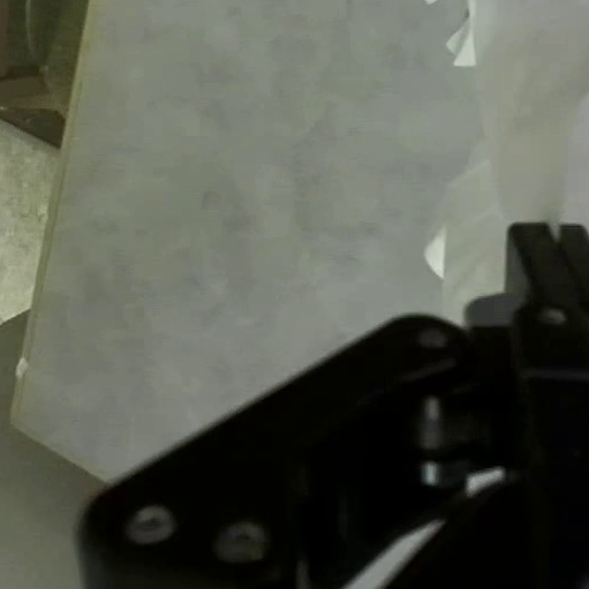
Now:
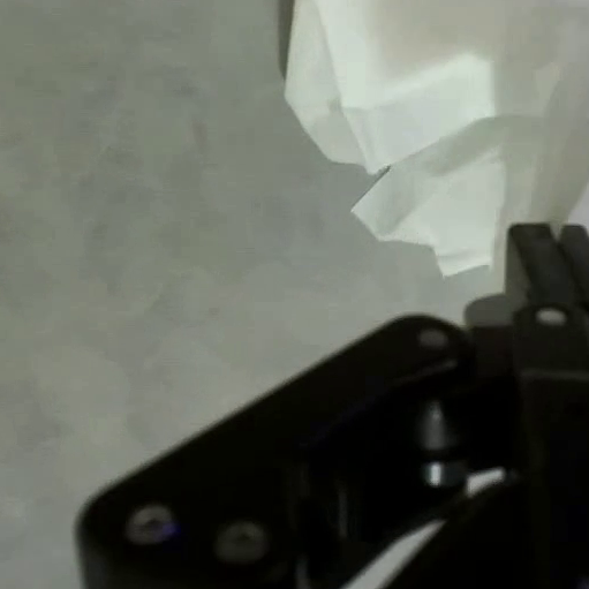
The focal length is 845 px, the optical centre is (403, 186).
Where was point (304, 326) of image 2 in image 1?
[412, 143]
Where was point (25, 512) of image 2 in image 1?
[223, 288]
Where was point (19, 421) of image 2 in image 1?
[224, 216]
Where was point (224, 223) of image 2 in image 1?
[361, 65]
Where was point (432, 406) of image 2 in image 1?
on the gripper
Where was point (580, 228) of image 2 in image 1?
on the gripper
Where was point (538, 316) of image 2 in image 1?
on the gripper
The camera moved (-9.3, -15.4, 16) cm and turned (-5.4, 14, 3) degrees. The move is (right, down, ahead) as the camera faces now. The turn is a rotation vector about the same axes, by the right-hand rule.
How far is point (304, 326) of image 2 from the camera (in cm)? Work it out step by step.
Match in image 1: (412, 143)
Lens distortion: small
With the camera's turn undone = (412, 143) rotated by (5.4, -14, -3) degrees = (196, 65)
Shift in y = 65 - 326 = -261 px
Pixels from centre = 65 - 186 = -121 px
Depth = (focal length × move down - pixels from centre × move ahead) / shift = (845 × (-15.4) - (-121) × 16) / (-261) = (-13013 - (-1936)) / (-261) = -11077 / (-261) = 42.4 cm
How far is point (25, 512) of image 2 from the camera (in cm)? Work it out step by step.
Match in image 1: (223, 288)
Lens distortion: small
With the camera's turn undone = (223, 288) rotated by (5.4, -14, -3) degrees = (-3, 229)
Shift in y = 229 - 512 = -283 px
Pixels from centre = 229 - 186 = 43 px
Depth = (focal length × move down - pixels from centre × move ahead) / shift = (845 × (-15.4) - 43 × 16) / (-283) = (-13013 - 688) / (-283) = -13701 / (-283) = 48.4 cm
